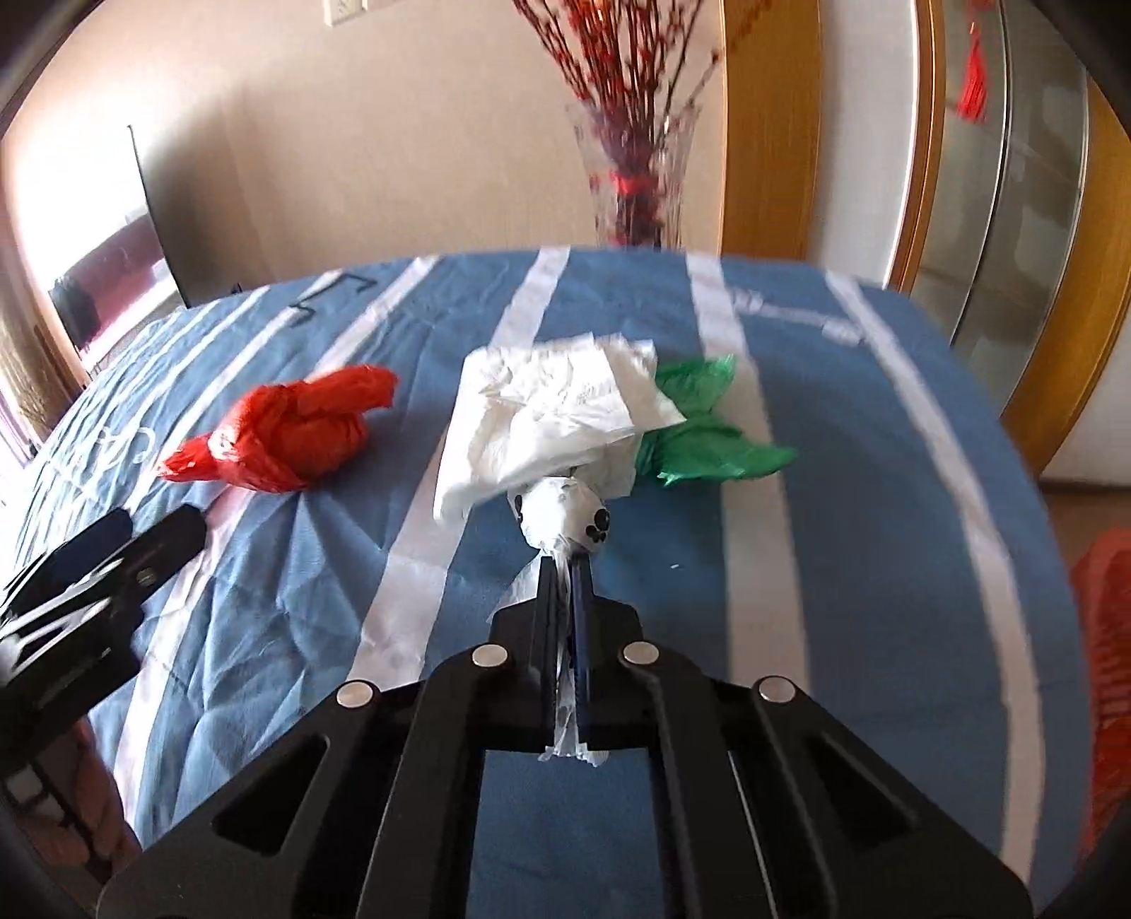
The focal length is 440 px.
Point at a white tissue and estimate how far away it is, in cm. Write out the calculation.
Position in the image: (571, 406)
Endpoints: (446, 438), (674, 405)
Apparent size = √((674 - 446)² + (438 - 405)²) = 230 px
Physical size ≈ 8.8 cm
Distance = focal length × physical size / apparent size = 440 × 8.8 / 230 = 16.8 cm
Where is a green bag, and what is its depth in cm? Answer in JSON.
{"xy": [708, 448], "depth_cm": 15.0}
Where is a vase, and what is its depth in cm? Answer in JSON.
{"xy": [637, 167], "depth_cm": 34.9}
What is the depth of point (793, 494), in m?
0.170
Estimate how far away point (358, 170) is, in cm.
64.5
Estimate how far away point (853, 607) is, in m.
0.131
